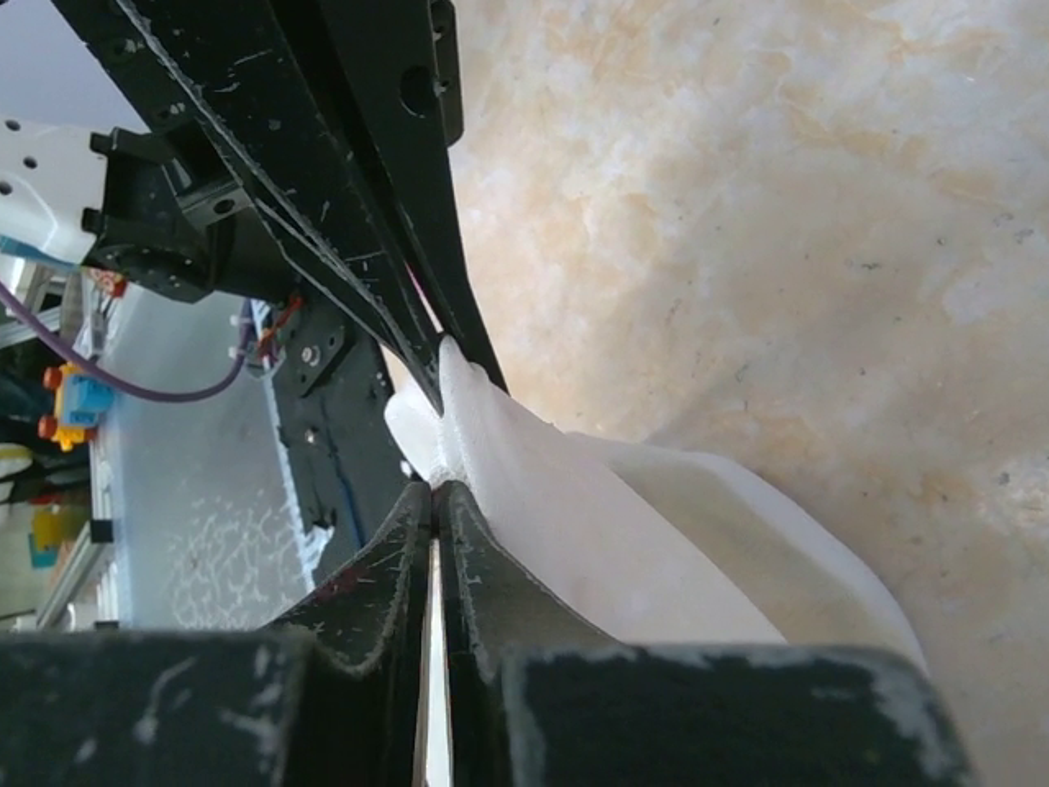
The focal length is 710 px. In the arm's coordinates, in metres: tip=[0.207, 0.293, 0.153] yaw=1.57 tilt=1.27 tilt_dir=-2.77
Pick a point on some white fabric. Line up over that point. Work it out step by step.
White fabric: pixel (663, 540)
Where the gripper would land: (743, 521)
Offset right in the picture ≈ 0.025 m (measured parallel to the ground, though from here the point appears left of the landing spot)
Offset up in the picture ≈ -0.009 m
Picture right, in the arm's axes = (cos(yaw), sin(yaw)) = (cos(1.57), sin(1.57)) = (0.001, 1.000)
Picture up, in the arm's axes = (-sin(yaw), cos(yaw)) = (-1.000, 0.001)
Move = offset right × picture right + offset up × picture up = 0.025 × (0.001, 1.000) + (-0.009) × (-1.000, 0.001) = (0.009, 0.025) m
New position = tip + move = (0.207, 0.293) + (0.009, 0.025) = (0.216, 0.318) m
Length of the move = √(0.009² + 0.025²) = 0.027 m
Lined up before the move (within 0.02 m)? 0.027 ≥ 0.02, so no
